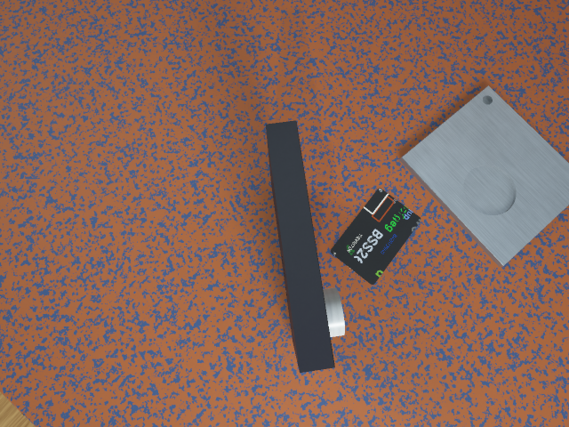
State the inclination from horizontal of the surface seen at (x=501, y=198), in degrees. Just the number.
0
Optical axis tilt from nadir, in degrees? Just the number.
12
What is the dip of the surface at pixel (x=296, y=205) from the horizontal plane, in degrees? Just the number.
0
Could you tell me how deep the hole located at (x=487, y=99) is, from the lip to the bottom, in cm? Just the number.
0.6
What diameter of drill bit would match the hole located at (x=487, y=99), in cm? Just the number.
1.1
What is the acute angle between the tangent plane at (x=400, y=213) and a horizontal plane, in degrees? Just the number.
0
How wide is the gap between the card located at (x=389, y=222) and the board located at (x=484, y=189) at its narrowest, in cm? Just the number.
2.6
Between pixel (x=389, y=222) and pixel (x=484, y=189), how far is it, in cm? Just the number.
10.5
